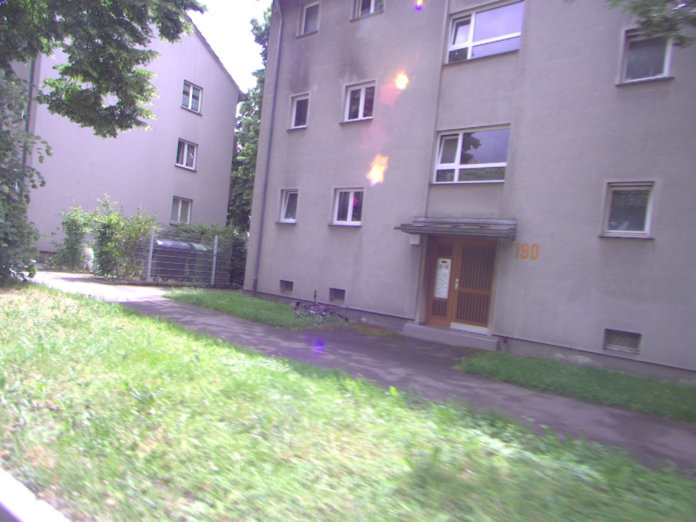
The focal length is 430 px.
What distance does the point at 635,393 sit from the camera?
595 cm

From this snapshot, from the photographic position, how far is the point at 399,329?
10.6m

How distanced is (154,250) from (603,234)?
1196 centimetres

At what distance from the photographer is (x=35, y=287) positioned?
29.4 feet

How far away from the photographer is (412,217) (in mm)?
10594

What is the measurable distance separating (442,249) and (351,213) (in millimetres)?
2666

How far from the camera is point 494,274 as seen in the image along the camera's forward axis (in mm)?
9879

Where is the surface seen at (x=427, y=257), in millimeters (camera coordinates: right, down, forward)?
(1912, -84, 10459)

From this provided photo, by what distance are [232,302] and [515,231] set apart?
6848 millimetres

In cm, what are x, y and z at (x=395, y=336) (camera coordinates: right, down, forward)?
(105, 164, 965)

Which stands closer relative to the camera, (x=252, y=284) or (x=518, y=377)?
(x=518, y=377)

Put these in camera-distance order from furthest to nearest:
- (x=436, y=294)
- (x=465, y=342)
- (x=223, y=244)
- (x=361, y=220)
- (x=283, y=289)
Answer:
(x=223, y=244), (x=283, y=289), (x=361, y=220), (x=436, y=294), (x=465, y=342)

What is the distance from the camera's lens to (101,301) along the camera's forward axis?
8221 millimetres

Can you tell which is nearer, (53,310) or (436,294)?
(53,310)

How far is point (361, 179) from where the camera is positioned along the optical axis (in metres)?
11.5

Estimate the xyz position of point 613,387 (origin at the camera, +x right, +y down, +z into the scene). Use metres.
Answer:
(3.86, 1.78, 6.39)

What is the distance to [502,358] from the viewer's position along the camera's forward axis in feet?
25.8

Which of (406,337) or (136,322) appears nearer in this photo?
(136,322)

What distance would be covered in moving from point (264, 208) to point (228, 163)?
11.2 m

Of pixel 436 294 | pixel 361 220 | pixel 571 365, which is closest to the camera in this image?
pixel 571 365

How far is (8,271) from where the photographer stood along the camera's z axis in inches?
331

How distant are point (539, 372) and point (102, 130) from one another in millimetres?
11496

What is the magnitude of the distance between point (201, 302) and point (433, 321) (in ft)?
19.0
